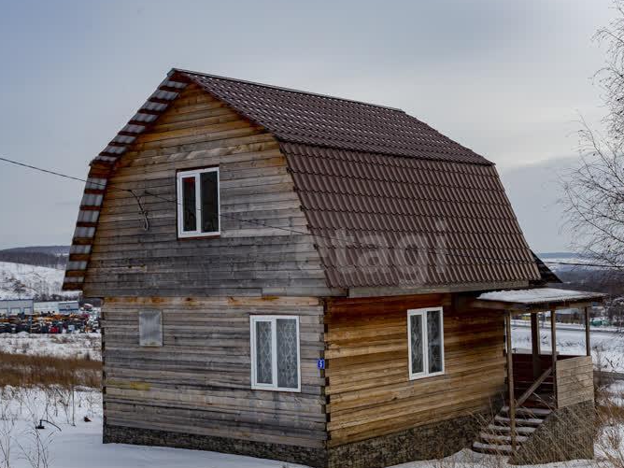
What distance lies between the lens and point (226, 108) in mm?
12863

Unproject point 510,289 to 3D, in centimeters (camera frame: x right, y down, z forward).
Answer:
(402, 111, 1457)

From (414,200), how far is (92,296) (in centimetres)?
654

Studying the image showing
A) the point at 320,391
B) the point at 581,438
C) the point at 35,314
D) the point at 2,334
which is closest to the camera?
the point at 320,391

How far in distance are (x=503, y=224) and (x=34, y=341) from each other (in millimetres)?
37205

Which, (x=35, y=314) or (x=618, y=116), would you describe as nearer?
(x=618, y=116)

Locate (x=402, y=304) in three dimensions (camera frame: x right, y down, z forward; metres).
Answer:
(1.60, 1.24, 12.89)

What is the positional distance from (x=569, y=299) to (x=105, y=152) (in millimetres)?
9301

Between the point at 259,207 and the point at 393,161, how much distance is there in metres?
2.91

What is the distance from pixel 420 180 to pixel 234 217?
146 inches

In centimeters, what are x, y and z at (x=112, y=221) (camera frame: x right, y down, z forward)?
(-384, -23, 1458)

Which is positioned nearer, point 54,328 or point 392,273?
point 392,273

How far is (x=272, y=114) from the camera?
42.9ft

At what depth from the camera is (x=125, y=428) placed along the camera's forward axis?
1434 cm

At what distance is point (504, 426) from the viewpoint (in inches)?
559

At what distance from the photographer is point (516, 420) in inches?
554

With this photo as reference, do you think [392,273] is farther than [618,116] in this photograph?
No

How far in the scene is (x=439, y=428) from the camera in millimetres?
13334

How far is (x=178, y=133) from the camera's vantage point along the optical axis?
13.6 metres

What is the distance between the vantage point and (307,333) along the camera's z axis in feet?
38.2

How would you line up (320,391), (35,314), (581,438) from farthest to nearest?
(35,314), (581,438), (320,391)

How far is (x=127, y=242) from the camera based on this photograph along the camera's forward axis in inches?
563

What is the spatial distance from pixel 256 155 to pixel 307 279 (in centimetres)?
234
